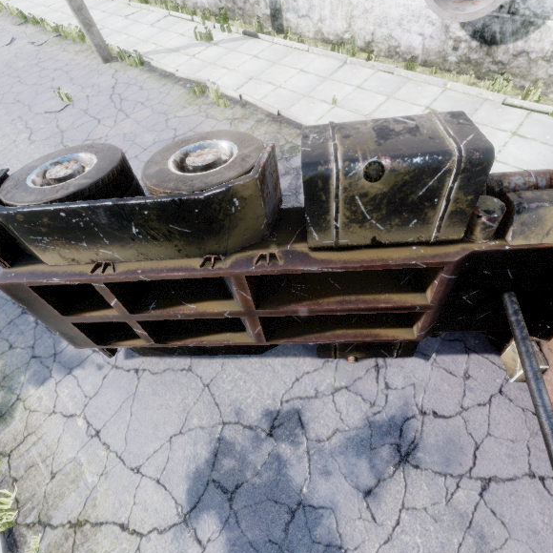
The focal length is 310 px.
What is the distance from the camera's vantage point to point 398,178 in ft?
7.48

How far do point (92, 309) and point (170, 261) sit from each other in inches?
53.7

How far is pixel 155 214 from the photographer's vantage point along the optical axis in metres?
2.72

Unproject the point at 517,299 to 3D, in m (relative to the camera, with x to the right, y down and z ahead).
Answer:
(2.43, 0.23, 3.00)

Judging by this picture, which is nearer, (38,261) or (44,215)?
(44,215)

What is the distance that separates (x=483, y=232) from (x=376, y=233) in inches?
37.0

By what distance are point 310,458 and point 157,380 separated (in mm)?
2526

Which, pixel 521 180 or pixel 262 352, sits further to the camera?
pixel 262 352

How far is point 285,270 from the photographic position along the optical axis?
2.84m

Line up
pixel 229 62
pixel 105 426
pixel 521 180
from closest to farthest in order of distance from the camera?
pixel 521 180 → pixel 105 426 → pixel 229 62

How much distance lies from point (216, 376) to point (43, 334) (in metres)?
3.37

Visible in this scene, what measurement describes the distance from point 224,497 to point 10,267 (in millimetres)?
3668

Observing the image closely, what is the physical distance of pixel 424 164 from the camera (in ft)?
7.18

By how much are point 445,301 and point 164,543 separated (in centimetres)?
433

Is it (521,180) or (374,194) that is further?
(521,180)

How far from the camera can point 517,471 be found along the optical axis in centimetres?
353

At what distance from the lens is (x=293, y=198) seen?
6.38m

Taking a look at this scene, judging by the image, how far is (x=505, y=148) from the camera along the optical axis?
626 centimetres

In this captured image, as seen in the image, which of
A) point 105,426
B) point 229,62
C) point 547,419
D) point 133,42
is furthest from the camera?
point 133,42

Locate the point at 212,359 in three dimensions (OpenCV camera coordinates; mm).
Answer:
(-1000, 1305, 4821)

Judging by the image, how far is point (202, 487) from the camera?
13.0 ft

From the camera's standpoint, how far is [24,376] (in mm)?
5164

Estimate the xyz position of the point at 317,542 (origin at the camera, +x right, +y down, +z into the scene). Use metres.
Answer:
(0.47, 3.04, 3.50)
